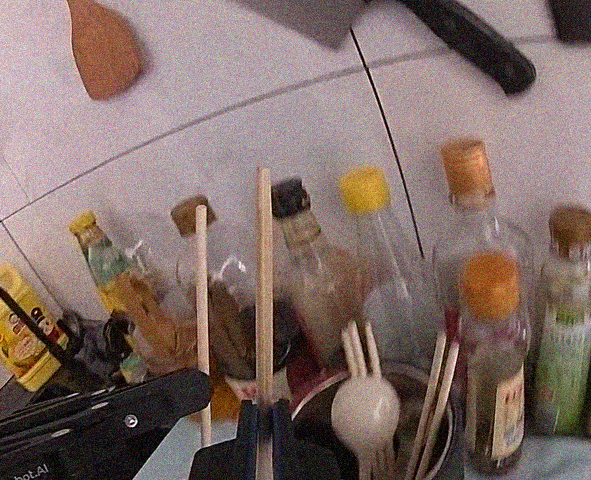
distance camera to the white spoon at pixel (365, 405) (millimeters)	227
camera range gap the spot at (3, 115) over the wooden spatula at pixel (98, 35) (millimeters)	152
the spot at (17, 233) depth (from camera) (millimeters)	701
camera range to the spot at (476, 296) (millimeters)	215
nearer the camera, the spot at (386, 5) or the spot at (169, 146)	spot at (386, 5)
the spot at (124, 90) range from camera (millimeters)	378
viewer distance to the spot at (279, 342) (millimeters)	370
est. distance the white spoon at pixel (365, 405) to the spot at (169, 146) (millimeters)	308
